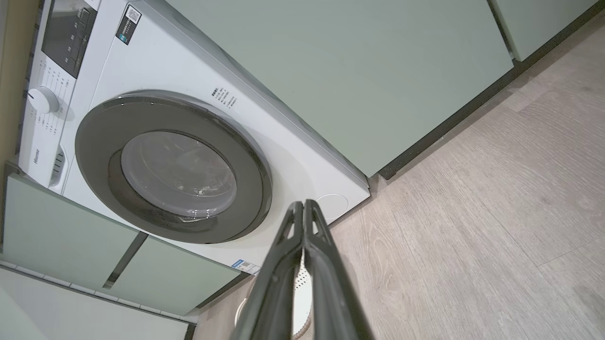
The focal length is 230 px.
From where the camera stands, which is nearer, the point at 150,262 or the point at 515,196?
the point at 515,196

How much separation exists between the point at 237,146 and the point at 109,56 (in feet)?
0.997

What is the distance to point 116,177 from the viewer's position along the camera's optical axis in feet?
2.002

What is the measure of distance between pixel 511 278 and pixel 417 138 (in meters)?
0.359

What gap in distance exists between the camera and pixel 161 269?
0.904m

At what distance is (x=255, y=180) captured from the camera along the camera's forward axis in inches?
23.41

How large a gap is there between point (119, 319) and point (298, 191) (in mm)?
1115

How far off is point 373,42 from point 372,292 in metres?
0.577

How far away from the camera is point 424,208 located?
0.592m

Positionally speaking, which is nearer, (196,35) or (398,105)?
(196,35)

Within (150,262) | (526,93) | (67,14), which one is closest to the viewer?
(67,14)

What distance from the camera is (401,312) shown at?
0.495 meters

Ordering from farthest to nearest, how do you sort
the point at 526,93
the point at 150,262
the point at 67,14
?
the point at 150,262
the point at 526,93
the point at 67,14

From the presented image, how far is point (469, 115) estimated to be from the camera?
64.4 cm

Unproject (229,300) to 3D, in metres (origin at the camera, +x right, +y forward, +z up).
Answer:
(-0.359, 1.112, -0.631)

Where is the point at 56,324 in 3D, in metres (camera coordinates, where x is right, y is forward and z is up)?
(-1.010, 0.863, -0.627)

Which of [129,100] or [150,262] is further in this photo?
[150,262]

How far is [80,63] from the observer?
43.8cm

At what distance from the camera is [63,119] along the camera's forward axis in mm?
500

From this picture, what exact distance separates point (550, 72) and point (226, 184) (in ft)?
2.891

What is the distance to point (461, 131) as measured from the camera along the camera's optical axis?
2.090 feet

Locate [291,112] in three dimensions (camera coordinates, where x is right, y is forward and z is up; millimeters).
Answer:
(-27, 558, 141)

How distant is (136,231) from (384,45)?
35.61 inches
